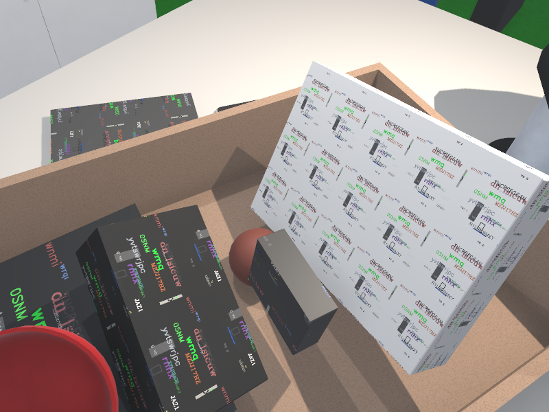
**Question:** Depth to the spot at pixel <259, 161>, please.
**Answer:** 621 mm

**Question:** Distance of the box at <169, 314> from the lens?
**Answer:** 350 mm

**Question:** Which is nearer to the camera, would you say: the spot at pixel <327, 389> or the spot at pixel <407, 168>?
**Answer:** the spot at pixel <407, 168>

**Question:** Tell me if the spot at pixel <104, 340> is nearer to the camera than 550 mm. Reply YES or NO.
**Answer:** YES

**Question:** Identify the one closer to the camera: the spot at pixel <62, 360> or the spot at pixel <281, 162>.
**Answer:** the spot at pixel <62, 360>

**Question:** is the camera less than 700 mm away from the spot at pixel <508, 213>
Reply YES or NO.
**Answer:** YES

